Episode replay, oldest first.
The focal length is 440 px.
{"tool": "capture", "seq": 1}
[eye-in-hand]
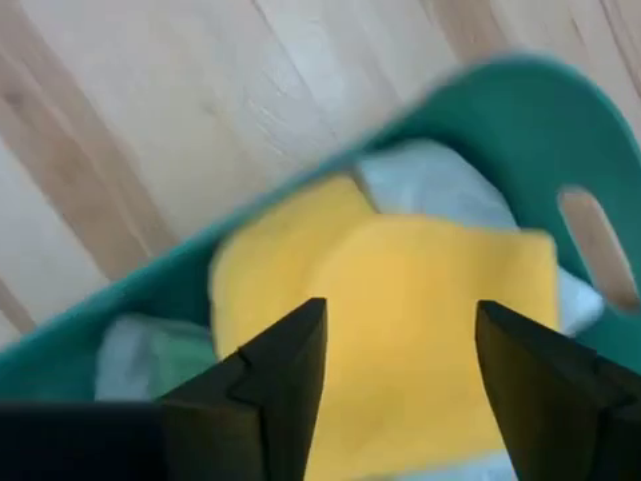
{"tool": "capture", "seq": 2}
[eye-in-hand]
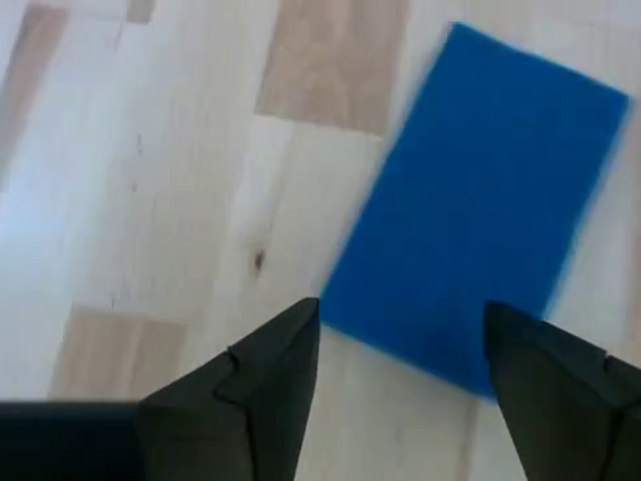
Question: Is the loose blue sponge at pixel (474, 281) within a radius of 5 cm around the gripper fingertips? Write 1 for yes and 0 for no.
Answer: 1

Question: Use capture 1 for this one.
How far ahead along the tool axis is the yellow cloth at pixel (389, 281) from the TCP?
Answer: About 5.0 cm

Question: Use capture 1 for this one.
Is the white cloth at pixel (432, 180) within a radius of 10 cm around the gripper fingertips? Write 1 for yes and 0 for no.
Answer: 1

